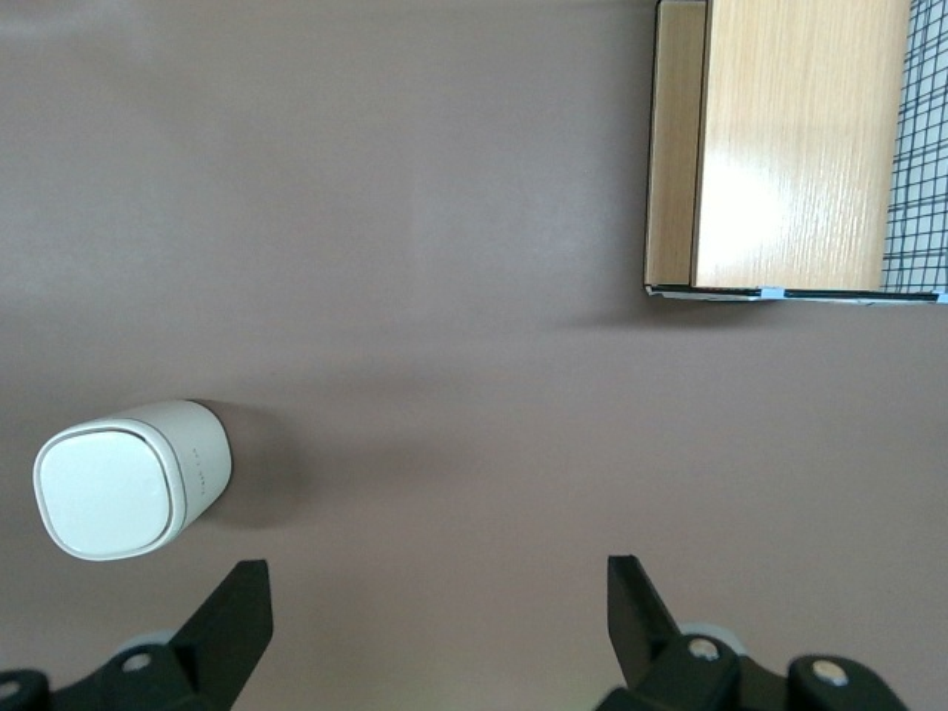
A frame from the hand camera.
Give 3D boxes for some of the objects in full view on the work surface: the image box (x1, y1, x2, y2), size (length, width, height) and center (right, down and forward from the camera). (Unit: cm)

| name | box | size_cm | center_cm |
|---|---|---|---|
| white plastic canister | [34, 401, 231, 560] | [12.9, 12.7, 13.6] | [-32.8, 11.3, 57.9] |

